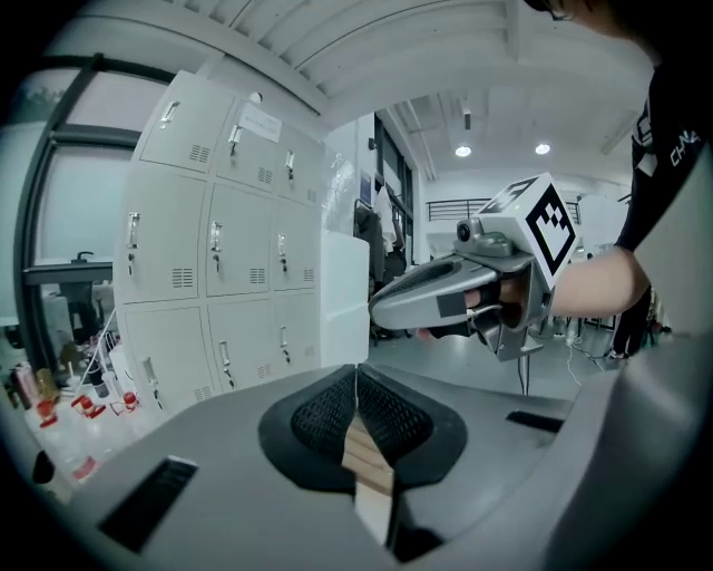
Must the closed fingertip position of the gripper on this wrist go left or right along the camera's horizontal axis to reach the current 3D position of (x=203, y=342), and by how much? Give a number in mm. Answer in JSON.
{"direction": "left", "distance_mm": 606}

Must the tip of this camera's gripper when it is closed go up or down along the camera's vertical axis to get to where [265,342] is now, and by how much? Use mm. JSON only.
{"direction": "down", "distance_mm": 246}

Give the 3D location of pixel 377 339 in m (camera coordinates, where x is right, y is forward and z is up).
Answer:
(0.246, 1.889, -0.661)

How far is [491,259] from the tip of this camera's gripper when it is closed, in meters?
0.126

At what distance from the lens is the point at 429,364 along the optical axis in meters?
1.399

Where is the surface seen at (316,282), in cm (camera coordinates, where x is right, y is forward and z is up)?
(-23.8, 101.5, 0.0)

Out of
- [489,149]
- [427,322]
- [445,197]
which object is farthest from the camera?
[445,197]

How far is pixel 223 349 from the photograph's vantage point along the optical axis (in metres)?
0.578

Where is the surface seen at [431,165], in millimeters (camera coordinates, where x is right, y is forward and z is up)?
(2551, 4726, 3950)

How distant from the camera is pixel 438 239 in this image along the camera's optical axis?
19.575 ft

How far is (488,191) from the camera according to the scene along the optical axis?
447.8 cm

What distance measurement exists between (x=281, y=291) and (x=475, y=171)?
281.32 inches

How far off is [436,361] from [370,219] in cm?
156.9

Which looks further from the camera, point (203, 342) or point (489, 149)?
point (489, 149)

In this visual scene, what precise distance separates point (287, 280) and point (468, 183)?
6.830m

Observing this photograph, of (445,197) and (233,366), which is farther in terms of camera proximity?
(445,197)

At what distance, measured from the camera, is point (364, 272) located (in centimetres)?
138.1

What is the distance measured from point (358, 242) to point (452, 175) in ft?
20.589

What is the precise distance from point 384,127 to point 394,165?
3.311ft

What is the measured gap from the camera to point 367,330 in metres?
1.444

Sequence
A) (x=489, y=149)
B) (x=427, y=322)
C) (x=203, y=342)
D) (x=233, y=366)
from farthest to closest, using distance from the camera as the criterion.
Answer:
(x=489, y=149)
(x=233, y=366)
(x=203, y=342)
(x=427, y=322)

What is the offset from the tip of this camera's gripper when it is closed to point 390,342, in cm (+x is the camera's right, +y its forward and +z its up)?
(39.5, 176.8, -64.9)

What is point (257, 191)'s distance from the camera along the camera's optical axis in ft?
2.102

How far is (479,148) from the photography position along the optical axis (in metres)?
3.637

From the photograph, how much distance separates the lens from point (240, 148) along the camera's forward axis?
0.521 meters

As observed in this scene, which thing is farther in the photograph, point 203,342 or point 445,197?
point 445,197
